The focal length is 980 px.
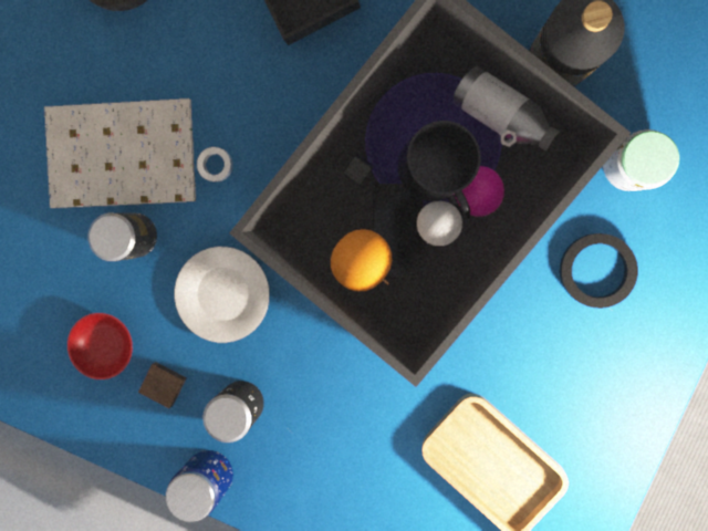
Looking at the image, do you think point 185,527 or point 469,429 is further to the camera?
point 185,527

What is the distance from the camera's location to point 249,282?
1437 millimetres

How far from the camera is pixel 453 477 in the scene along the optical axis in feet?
4.651

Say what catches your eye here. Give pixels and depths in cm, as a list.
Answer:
- jar [199,486]: 132.9 cm
- ball [485,193]: 128.2 cm
- block [162,385]: 143.6 cm
- mug [440,164]: 128.7 cm

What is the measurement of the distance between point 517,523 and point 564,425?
0.159m

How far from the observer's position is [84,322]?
144.2 centimetres

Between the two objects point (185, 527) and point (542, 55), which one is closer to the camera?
point (542, 55)

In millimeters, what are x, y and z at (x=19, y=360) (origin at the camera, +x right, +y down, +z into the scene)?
(-506, 143, 1474)

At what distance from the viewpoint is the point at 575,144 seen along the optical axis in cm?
139.8

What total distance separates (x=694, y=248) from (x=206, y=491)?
75.8 cm

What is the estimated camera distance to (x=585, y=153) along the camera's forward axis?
4.428 feet

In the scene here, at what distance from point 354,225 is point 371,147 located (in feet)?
0.398

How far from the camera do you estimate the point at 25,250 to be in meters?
1.464

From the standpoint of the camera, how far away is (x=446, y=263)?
1.419 metres

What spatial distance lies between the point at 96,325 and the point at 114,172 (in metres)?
0.230

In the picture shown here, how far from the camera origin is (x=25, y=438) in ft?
5.273

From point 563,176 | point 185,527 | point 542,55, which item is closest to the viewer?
point 542,55

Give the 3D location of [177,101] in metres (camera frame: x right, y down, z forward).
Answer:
(-0.257, -0.239, 1.425)
